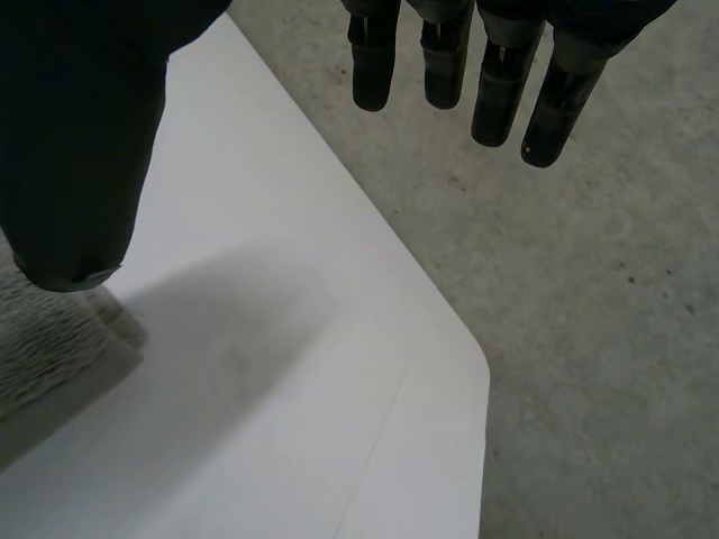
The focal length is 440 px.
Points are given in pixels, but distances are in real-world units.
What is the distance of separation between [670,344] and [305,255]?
1.573 feet

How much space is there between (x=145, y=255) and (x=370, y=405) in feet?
0.644

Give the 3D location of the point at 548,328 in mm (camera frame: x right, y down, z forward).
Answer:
(261, 85, 595)

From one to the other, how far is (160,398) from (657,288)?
56.6 cm

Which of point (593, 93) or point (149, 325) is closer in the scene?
point (149, 325)

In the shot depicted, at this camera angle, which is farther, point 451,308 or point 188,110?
point 451,308

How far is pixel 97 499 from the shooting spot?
17.4cm

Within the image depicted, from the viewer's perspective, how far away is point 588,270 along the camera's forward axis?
0.556 meters

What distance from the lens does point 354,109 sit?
23.18 inches

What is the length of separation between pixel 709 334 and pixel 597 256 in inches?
6.34

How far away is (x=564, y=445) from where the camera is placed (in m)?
0.640

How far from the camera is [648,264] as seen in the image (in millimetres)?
532

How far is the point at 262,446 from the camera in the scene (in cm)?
24.7

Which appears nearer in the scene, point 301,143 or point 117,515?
point 117,515

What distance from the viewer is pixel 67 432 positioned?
7.05 inches

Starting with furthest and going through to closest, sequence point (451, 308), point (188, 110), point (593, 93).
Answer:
1. point (451, 308)
2. point (593, 93)
3. point (188, 110)

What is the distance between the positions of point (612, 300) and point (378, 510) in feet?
1.407

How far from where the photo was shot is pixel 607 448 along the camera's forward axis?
0.620 metres

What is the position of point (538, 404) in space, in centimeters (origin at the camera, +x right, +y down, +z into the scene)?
(26.3, 20.0, 63.3)

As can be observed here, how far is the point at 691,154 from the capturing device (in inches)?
19.07

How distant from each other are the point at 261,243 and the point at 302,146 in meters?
0.223

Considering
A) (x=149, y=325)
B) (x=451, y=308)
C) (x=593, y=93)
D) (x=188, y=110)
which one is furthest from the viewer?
(x=451, y=308)

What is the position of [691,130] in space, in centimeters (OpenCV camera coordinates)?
(36.7, -14.8, 47.8)
